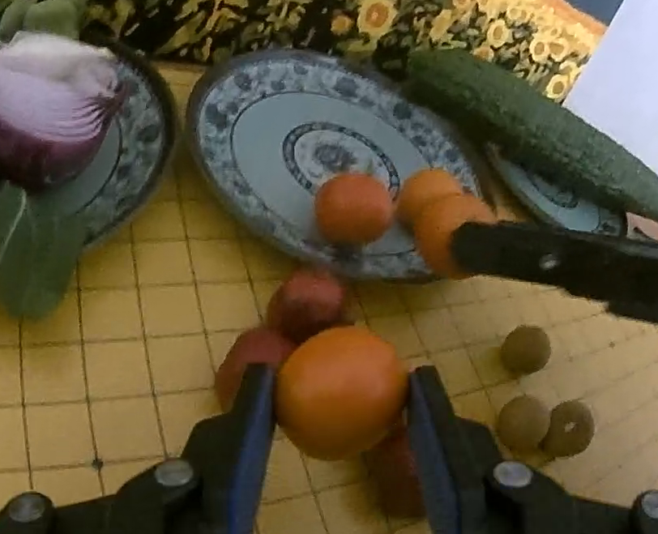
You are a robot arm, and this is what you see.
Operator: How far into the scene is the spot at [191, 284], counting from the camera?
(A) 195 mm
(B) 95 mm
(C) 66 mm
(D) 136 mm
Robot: (A)
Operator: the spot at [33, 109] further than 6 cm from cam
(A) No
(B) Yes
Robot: (B)
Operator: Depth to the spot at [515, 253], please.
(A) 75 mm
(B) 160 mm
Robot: (B)
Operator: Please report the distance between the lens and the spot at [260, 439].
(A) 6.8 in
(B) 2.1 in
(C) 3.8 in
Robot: (C)
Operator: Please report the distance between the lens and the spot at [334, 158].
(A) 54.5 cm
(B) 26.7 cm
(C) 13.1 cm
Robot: (B)
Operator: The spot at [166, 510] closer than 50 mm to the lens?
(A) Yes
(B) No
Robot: (B)
